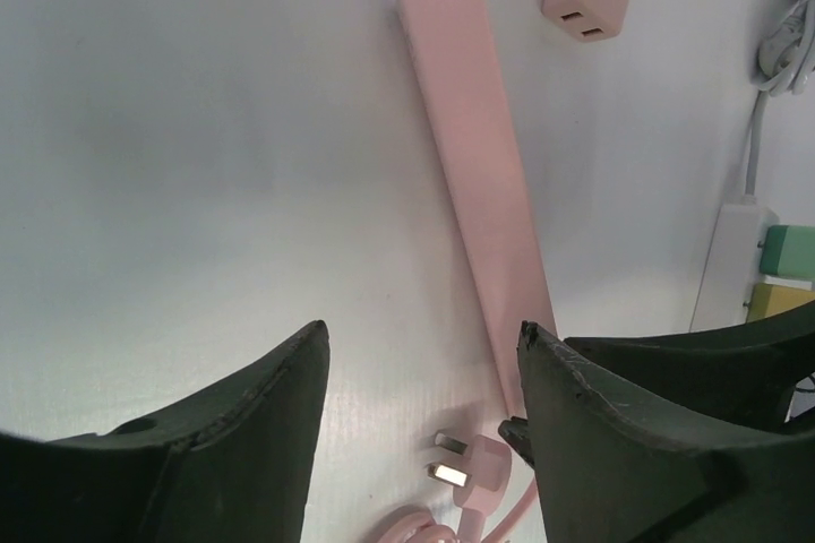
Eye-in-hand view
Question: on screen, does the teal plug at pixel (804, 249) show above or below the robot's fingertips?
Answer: above

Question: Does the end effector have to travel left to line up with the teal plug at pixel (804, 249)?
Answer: no

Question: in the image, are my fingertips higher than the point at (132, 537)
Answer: yes

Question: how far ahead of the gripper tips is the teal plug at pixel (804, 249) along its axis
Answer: 0.169 m

